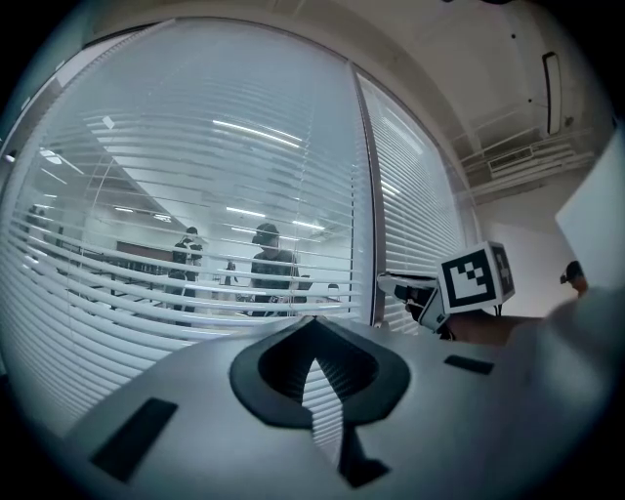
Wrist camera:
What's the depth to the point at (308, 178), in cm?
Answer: ~25.8 cm
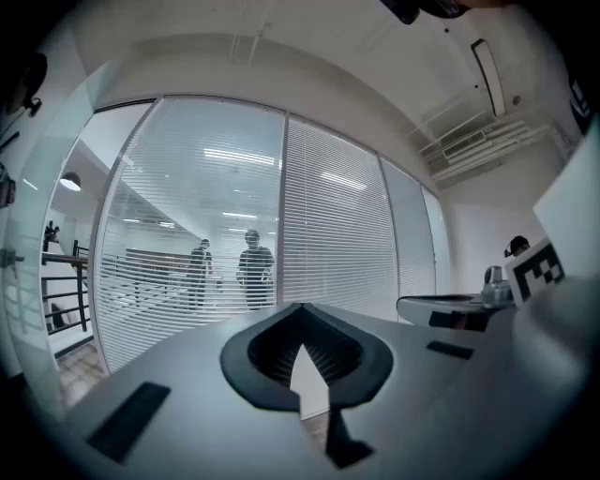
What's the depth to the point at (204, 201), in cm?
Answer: ~59.6 cm
